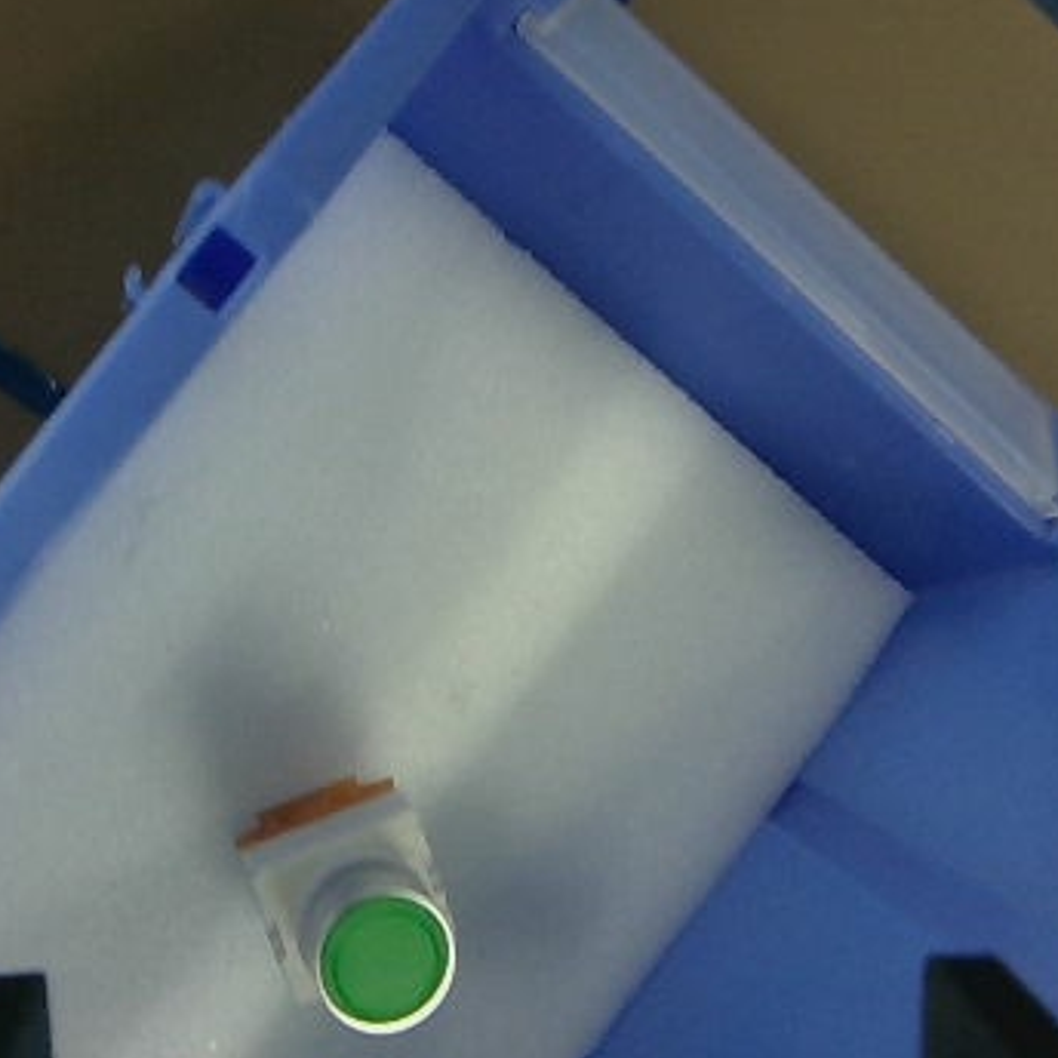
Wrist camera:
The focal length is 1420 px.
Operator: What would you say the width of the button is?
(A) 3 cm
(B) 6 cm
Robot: A
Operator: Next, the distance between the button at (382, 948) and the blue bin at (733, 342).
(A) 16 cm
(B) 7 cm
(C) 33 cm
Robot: A
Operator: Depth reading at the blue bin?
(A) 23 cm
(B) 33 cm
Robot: B
